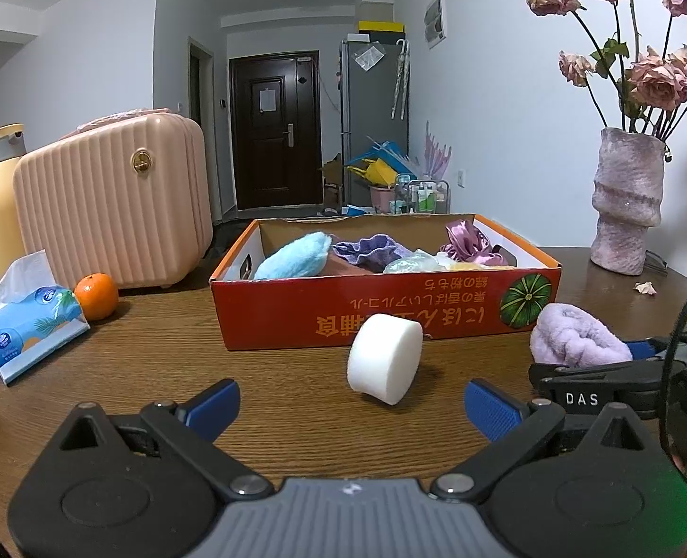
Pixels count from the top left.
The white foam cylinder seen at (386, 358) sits 8.7 inches from the camera.
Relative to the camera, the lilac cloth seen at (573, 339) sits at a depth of 8.7 inches.
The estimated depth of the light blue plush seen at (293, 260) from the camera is 12.6 inches.
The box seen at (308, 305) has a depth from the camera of 11.8 inches.
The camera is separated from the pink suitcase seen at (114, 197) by 15.1 inches.
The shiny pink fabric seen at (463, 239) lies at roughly 16.7 inches from the camera.
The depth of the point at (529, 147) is 43.5 inches.
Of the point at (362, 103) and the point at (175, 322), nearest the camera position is the point at (175, 322).
